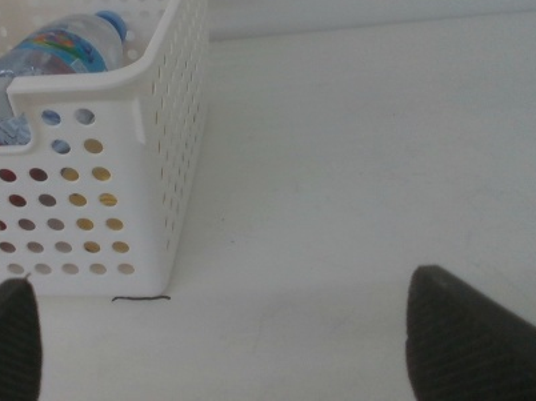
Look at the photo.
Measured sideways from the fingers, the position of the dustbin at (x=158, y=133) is 1.0 inches to the left.
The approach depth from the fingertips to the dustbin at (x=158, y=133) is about 6.7 inches.
